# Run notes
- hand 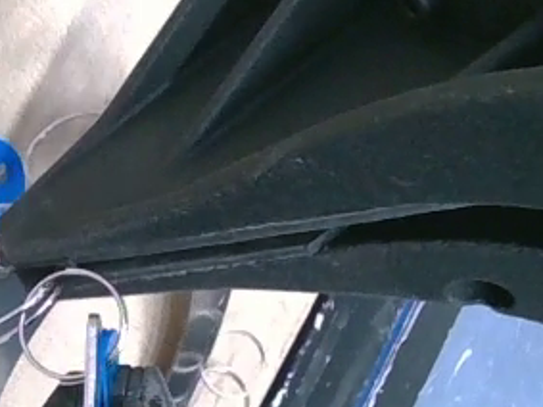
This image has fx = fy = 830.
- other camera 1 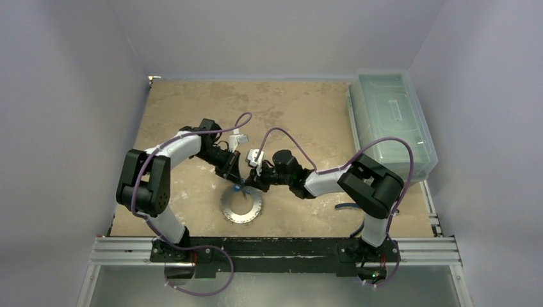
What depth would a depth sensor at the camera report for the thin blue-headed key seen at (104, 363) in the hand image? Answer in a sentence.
It's 5 inches away.
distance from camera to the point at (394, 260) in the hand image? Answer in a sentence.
It's roughly 5 inches from the lens.
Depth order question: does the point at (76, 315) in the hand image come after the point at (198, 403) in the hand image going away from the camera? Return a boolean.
false
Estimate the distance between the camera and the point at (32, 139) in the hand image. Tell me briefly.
8 inches.
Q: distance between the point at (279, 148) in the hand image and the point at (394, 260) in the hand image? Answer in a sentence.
My estimate is 1 inch.
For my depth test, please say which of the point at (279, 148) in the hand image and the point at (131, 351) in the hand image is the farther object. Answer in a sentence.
The point at (131, 351) in the hand image is further.
